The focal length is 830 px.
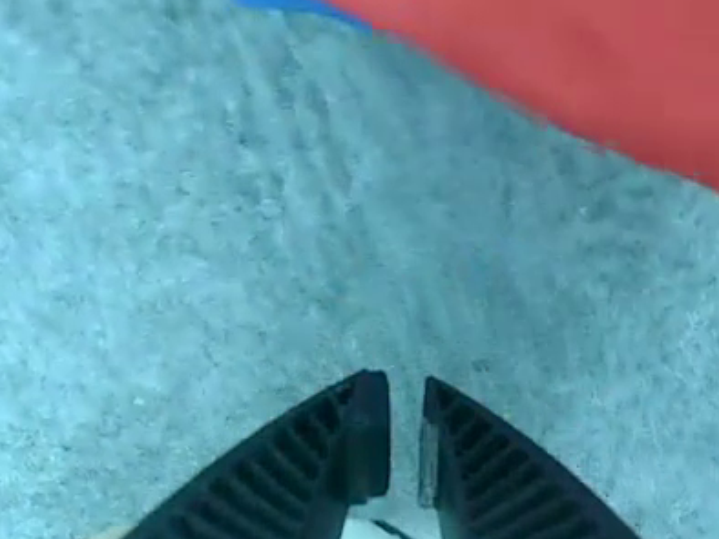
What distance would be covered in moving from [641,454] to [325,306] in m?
0.101

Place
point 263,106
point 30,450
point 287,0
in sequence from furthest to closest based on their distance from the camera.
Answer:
point 30,450 → point 263,106 → point 287,0

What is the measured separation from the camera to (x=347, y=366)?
0.225m

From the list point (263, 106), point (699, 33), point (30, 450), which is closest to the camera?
point (699, 33)

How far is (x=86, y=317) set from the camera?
23.4 cm

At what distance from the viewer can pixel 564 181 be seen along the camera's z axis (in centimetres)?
19.7

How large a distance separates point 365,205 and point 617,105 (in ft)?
0.306

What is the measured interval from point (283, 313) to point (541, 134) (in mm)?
83

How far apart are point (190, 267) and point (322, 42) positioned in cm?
7.1

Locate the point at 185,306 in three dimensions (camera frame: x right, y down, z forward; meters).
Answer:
(-0.047, 0.010, 0.228)

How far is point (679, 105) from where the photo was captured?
119 mm

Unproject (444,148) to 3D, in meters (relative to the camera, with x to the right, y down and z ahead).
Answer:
(0.020, -0.029, 0.197)

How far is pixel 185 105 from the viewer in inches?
7.88

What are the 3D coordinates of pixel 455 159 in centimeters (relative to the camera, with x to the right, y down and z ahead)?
(2.3, -2.6, 19.8)

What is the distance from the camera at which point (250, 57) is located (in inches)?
7.58

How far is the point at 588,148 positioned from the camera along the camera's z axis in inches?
7.59

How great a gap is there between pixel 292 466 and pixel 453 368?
0.383 feet

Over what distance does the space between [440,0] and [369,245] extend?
0.327 feet

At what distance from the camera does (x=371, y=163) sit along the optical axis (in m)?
0.201

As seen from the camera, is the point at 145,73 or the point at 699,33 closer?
the point at 699,33

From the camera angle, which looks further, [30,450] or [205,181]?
[30,450]

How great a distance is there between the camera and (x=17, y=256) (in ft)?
0.747
